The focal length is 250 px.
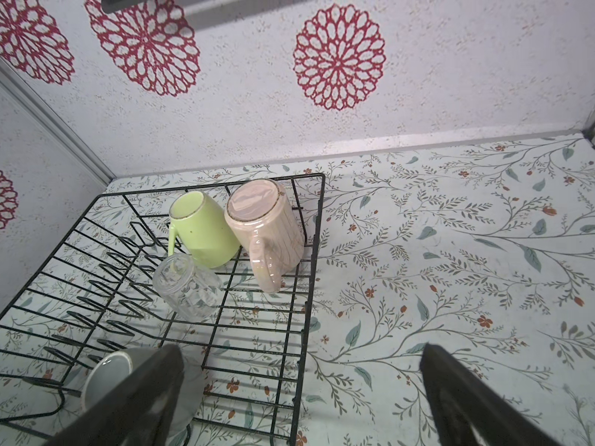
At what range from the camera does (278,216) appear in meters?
0.313

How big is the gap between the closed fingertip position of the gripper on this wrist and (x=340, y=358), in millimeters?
257

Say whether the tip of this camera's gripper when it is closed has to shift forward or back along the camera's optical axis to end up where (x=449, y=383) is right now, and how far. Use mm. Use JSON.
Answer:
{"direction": "back", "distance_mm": 17}

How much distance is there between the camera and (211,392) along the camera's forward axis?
334mm

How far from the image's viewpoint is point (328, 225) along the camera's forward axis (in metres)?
0.454

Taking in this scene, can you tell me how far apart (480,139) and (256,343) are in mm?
564

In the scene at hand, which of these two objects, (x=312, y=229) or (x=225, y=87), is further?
(x=225, y=87)

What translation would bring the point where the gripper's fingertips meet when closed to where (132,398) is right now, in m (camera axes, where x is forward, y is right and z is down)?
(-0.025, -0.049, -0.003)

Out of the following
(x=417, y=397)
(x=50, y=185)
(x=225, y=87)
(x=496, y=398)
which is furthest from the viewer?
(x=50, y=185)

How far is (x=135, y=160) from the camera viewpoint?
74.1 cm

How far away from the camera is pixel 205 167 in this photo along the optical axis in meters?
0.705

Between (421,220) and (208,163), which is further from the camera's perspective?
(208,163)

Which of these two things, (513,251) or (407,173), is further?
(407,173)

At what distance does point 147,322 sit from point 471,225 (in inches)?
21.64

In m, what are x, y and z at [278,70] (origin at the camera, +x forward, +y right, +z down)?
(0.492, -0.037, -0.283)

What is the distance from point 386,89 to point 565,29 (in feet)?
0.882

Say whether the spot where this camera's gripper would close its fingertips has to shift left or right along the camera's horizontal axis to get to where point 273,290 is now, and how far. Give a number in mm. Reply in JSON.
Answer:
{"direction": "left", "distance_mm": 32}

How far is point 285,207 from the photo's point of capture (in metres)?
0.321

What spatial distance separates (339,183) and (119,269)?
46.9 cm

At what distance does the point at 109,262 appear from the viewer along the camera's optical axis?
0.547 m

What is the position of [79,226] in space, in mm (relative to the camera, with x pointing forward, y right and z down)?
(654, -559, 8)

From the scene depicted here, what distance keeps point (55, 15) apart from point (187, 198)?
460 mm

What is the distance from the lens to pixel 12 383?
0.427m

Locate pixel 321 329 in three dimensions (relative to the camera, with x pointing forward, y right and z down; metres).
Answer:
(0.349, 0.034, 0.138)

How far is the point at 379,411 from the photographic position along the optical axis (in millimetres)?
280

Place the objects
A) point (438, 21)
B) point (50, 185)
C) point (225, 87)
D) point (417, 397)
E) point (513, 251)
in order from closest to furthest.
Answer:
point (417, 397) < point (513, 251) < point (438, 21) < point (225, 87) < point (50, 185)

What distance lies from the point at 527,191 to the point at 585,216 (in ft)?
0.239
